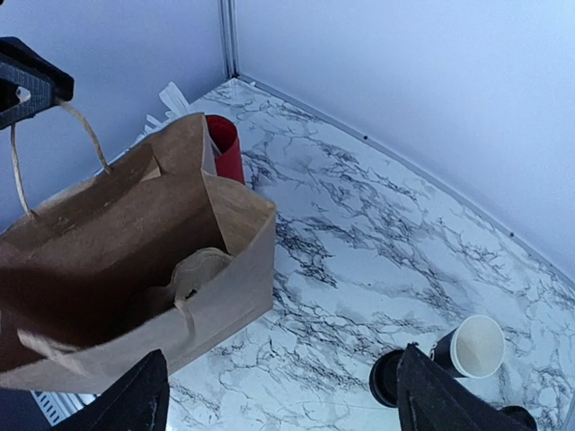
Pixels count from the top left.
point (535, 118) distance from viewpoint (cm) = 39.2
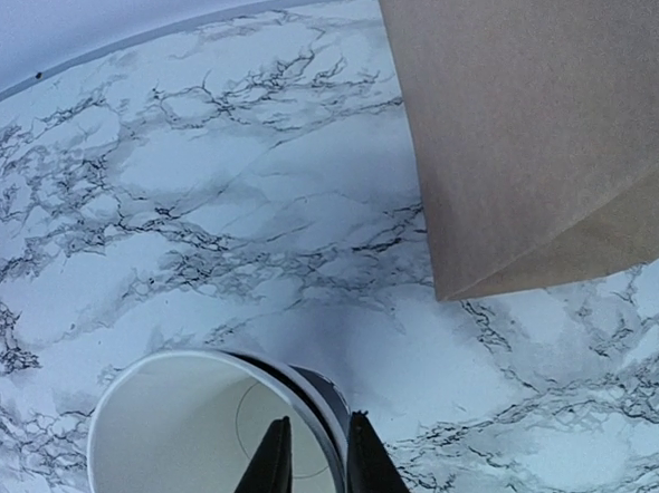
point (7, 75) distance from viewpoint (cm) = 36.5
